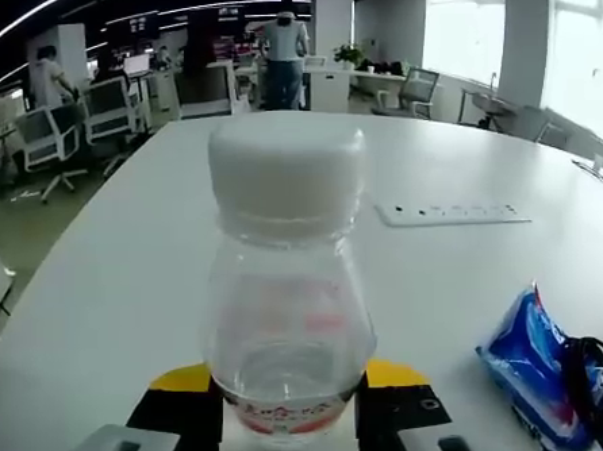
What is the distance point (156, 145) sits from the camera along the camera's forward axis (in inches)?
23.93

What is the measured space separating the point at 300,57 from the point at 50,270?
102.91 inches

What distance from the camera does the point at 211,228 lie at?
324 mm

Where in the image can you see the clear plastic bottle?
[288,308]

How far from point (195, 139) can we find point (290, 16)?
2145 millimetres

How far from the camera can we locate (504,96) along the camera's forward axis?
7.202 feet

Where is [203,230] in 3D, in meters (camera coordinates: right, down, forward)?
(-0.115, 0.005, 0.321)

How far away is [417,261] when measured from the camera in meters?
0.285

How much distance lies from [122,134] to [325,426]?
2732 millimetres

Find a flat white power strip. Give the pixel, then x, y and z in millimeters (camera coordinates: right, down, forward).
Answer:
(453, 212), at (219, -20, 371)

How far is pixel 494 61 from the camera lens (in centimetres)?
229.7

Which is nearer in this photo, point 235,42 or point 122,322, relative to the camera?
point 122,322

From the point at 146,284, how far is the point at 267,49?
8.460 ft

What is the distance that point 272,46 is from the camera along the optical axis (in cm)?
216.4

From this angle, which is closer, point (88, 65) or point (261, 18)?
point (88, 65)

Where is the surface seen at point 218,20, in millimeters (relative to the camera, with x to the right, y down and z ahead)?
(-845, -2186, 2366)

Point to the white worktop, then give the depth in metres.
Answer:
[484,281], 0.258 metres

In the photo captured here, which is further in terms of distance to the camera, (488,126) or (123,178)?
(488,126)

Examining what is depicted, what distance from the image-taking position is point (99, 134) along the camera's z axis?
2018 mm

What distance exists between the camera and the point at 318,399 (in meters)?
0.075
